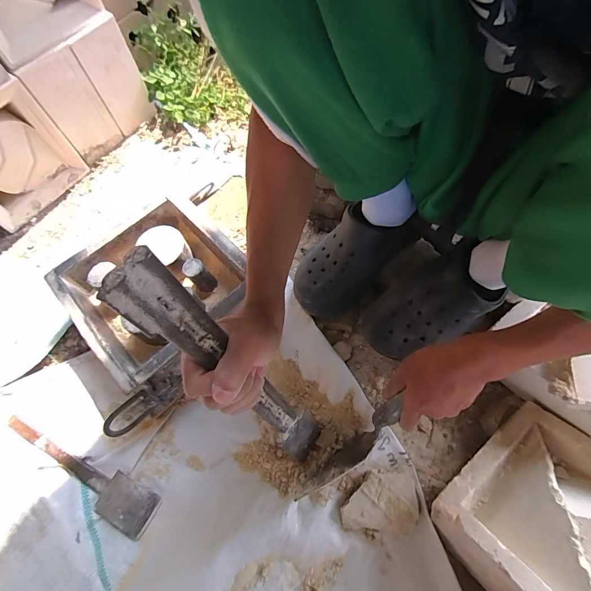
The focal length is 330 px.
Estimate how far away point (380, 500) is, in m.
0.430
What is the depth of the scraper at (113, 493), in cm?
48.7
